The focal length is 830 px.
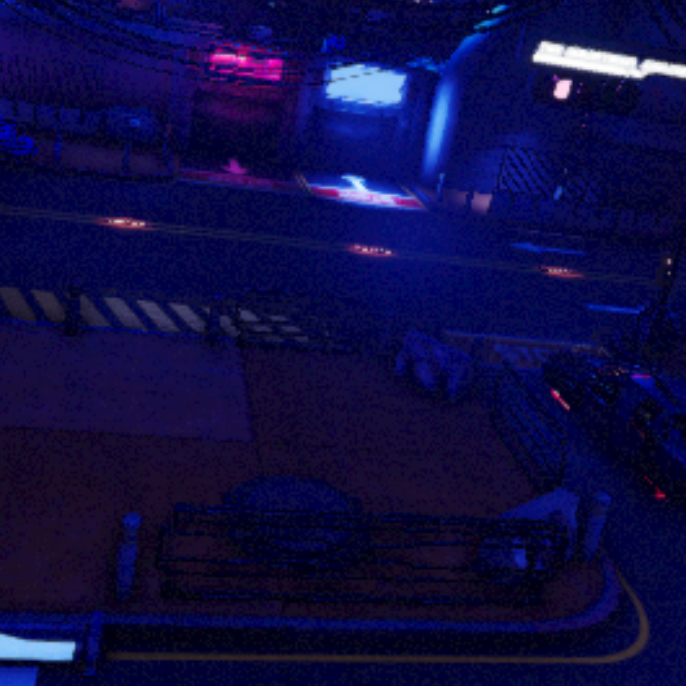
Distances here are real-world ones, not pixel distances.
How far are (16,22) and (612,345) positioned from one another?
82.8 feet

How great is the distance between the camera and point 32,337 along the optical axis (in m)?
15.7

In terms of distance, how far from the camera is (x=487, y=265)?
86.1 feet

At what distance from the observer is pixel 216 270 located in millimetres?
21424

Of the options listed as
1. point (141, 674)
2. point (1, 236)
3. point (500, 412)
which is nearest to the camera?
point (141, 674)

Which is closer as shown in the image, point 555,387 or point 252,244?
point 555,387

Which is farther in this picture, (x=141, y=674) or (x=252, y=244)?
(x=252, y=244)

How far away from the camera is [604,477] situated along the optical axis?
15328mm

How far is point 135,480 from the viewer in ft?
40.5

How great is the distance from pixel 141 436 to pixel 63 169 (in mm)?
17064

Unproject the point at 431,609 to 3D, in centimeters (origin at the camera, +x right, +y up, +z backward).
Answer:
(109, -324, -1108)

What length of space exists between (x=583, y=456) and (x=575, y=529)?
3.61 meters

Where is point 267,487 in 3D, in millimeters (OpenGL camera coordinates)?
(-1119, -2021, -12579)

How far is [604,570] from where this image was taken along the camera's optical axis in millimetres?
12507

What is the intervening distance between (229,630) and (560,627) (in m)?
4.21

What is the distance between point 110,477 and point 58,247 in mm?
10472

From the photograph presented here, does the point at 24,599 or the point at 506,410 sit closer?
the point at 24,599

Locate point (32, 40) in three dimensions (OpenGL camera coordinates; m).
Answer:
(-12.40, 12.12, -31.23)

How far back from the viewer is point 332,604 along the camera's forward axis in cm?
1081

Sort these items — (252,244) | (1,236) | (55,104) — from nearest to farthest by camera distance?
(1,236) < (252,244) < (55,104)

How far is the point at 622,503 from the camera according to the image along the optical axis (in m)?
14.6

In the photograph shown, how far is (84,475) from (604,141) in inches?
1073

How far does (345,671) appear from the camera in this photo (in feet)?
33.4
